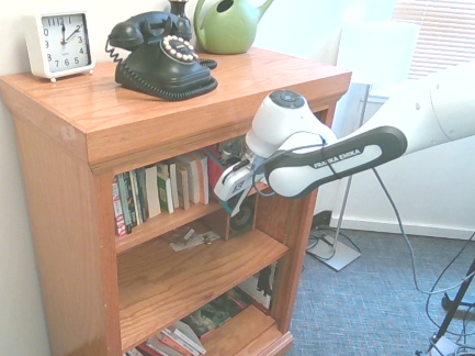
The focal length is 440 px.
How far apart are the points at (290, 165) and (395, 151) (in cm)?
17.2
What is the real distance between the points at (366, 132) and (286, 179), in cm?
15.9
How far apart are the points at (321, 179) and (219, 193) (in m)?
0.256
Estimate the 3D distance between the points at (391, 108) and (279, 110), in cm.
20.2
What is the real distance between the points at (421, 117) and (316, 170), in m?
0.180
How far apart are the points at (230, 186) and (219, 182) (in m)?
0.028
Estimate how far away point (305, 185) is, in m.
0.783
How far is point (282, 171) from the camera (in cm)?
78.9
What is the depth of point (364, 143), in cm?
69.8
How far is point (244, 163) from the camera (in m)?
0.932
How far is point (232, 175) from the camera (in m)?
0.928
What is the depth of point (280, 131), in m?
0.854
